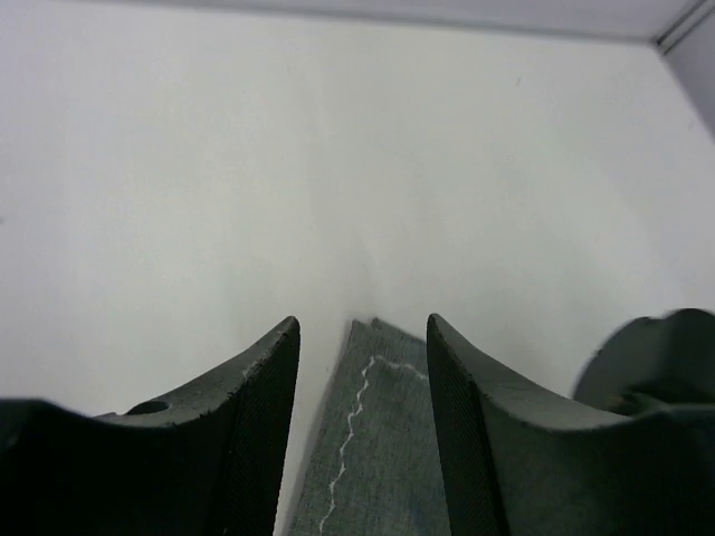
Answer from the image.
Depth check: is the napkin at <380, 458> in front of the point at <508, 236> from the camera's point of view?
Yes.

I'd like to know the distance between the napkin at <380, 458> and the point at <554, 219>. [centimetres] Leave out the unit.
25.5

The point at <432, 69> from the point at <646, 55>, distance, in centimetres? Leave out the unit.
33.1

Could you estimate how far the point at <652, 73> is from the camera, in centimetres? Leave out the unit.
53.5

